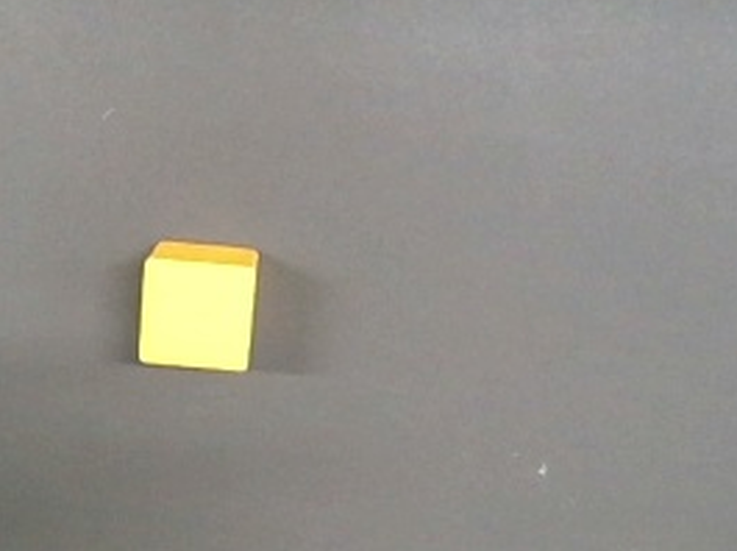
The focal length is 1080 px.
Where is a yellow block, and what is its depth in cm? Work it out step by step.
Location: (196, 324)
Edge pixels: (144, 301), (252, 310)
Size in the image = √((252 - 144)² + (310 - 301)²) = 108 px
True size ≈ 5.0 cm
Distance = focal length · true size / size in the image = 1080 · 5.0 / 108 = 50.0 cm
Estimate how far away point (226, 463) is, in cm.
56.5
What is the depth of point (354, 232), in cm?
53.9
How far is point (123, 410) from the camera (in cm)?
55.9
